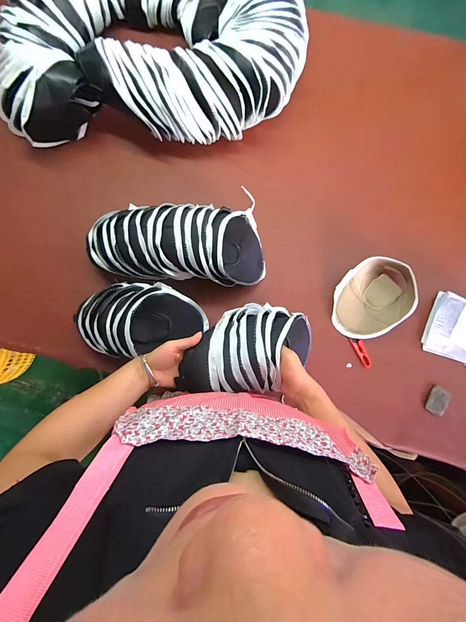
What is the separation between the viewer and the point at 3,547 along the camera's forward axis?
194 mm

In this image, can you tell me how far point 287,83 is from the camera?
29.26 inches

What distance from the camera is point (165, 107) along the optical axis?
2.328 ft

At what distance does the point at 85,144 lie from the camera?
0.851 meters

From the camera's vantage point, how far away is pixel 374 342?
2.415 feet

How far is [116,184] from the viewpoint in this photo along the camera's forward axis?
0.898 meters

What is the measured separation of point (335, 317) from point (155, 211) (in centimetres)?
50.5

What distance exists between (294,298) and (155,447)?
1.870 ft

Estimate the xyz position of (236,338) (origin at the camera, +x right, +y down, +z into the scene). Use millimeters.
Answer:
(7, 51, 549)

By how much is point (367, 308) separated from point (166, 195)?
63.3 centimetres

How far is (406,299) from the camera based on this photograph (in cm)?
73.1

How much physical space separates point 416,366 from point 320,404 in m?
0.371

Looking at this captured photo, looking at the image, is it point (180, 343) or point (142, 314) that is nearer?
point (180, 343)

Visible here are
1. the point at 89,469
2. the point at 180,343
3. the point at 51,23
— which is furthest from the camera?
the point at 51,23

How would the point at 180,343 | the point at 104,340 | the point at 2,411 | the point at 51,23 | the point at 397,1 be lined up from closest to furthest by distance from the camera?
the point at 180,343 < the point at 104,340 < the point at 51,23 < the point at 2,411 < the point at 397,1

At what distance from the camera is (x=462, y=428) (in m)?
0.708

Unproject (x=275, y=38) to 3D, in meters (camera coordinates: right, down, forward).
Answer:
(0.100, -0.651, 0.710)

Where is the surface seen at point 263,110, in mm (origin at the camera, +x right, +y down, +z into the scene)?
(76, -493, 731)

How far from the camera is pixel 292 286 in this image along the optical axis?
2.592ft

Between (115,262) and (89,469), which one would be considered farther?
(115,262)

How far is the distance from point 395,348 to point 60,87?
99.8cm

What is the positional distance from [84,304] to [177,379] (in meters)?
0.298

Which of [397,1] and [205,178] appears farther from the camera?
[397,1]
